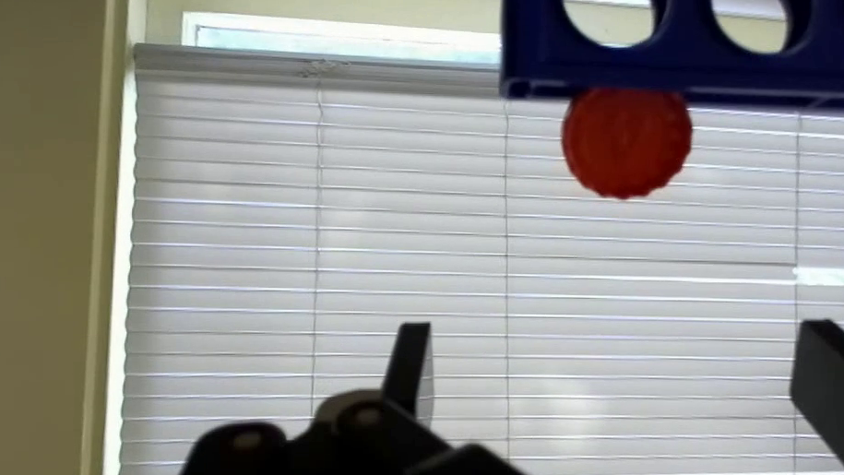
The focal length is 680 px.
[request] What would you say the width of the orange-red ridged disc is (metres)? A rough figure will do. Just the number.
[reply] 0.03
[request] At what distance from the camera does the orange-red ridged disc appear (metres)? A rough figure will do. Just the number.
[reply] 0.16
